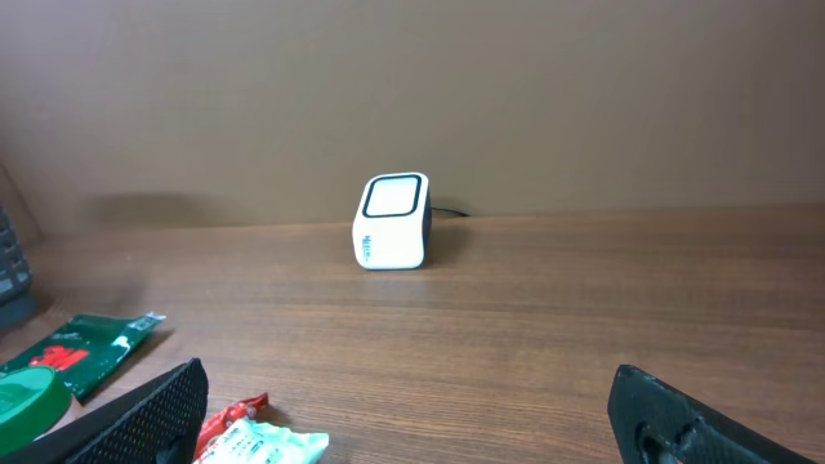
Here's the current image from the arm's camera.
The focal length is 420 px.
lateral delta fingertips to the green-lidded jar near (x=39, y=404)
left 24.8 cm
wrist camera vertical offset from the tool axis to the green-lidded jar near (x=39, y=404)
down 15.0 cm
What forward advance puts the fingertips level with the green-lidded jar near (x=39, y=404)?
13.1 cm
